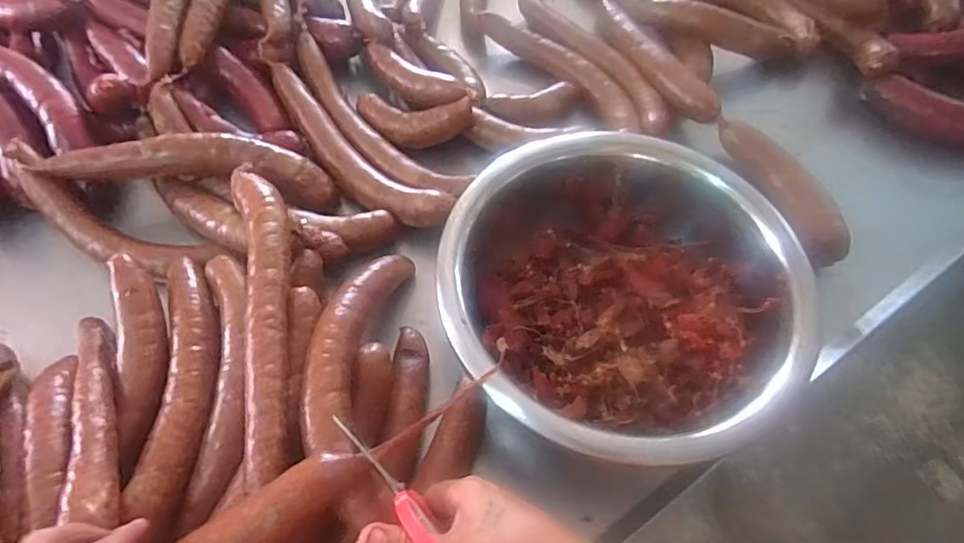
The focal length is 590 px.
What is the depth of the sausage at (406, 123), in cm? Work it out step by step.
Edges: (358, 113), (473, 117)
Physical size ≈ 12.6 cm
Size in the image = sqrt((473 - 358)^2 + (117 - 113)^2) = 115 px
Depth = focal length * physical size / size in the image = 590 * 12.6 / 115 = 64.6 cm
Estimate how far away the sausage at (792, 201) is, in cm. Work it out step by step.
Edges: (725, 118), (840, 260)
Physical size ≈ 18.9 cm
Size in the image = sqrt((840 - 725)^2 + (260 - 118)^2) = 183 px
Depth = focal length * physical size / size in the image = 590 * 18.9 / 183 = 60.9 cm
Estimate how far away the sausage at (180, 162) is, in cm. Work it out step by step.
Edges: (23, 162), (337, 201)
Physical size ≈ 30.8 cm
Size in the image = sqrt((337 - 23)^2 + (201 - 162)^2) = 316 px
Depth = focal length * physical size / size in the image = 590 * 30.8 / 316 = 57.5 cm
